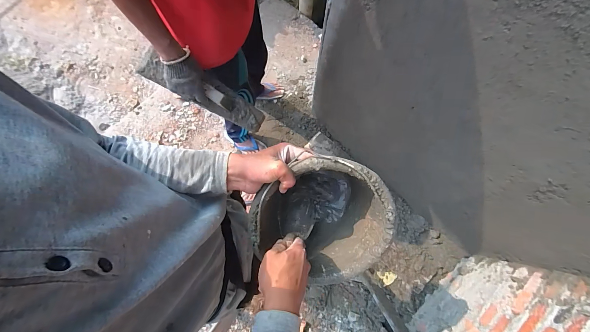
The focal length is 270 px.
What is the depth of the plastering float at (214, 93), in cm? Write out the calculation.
Endpoints: (143, 59), (264, 120)
Actual span: about 42.6 cm
Apparent span = sqrt((264 - 143)^2 + (120 - 59)^2) = 136 px
Depth = focal length * actual span / apparent span = 270 * 42.6 / 136 = 84.6 cm
